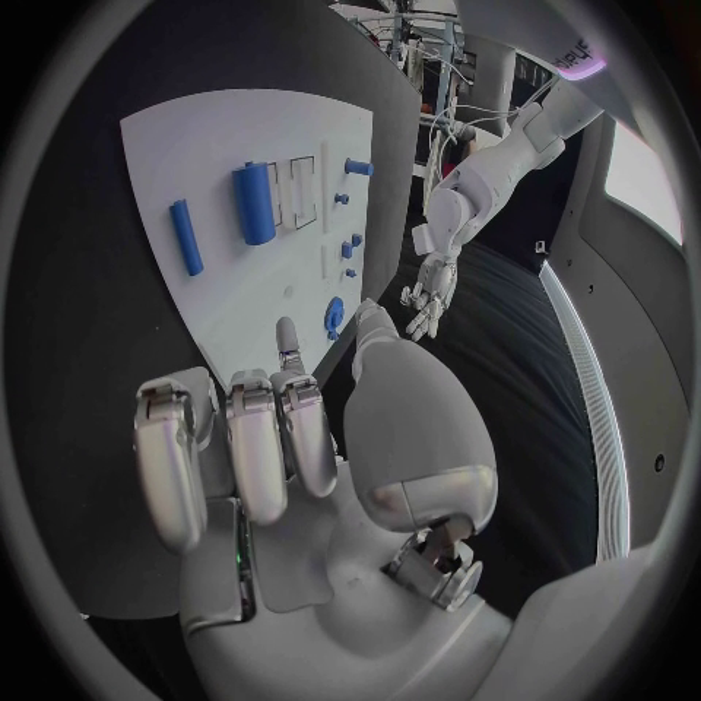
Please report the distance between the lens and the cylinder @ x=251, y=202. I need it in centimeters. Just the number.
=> 14.2
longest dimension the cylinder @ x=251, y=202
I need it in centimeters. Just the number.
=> 6.2
